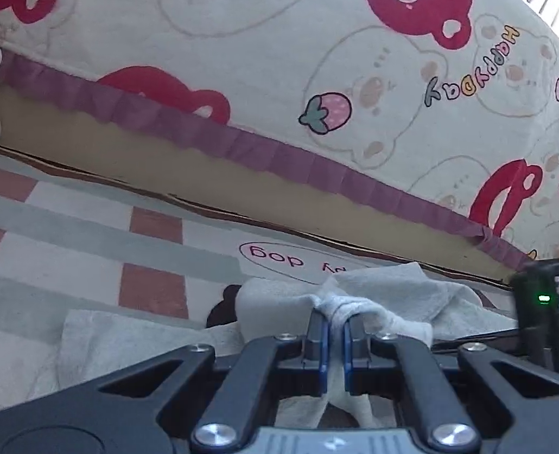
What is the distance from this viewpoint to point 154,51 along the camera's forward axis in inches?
18.47

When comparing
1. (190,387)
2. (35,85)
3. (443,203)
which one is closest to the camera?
(190,387)

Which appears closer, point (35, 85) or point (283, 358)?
point (283, 358)

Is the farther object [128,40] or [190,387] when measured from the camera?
[128,40]

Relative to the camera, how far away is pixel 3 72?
0.43m

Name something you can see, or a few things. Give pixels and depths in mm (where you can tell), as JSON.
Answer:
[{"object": "checked blanket", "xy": [29, 257], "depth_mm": 363}, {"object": "garment", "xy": [366, 306]}, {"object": "bear-print mattress", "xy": [246, 24], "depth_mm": 482}]

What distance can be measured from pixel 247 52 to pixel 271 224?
0.25m

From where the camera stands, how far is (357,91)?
545 millimetres

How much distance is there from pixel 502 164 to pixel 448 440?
70.7cm

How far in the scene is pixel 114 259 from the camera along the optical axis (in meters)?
0.43

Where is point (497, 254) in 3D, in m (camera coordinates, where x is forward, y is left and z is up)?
(0.716, -0.427, -0.053)

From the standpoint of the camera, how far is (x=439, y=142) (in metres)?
0.60

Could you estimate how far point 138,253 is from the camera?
453mm

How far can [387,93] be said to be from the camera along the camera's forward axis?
1.818 ft

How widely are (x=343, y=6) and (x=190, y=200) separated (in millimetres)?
345

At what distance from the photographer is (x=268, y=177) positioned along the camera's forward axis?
571 millimetres

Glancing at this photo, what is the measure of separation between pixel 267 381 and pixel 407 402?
0.100 ft

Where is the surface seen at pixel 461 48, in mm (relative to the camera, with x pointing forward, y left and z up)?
(556, -280, 290)
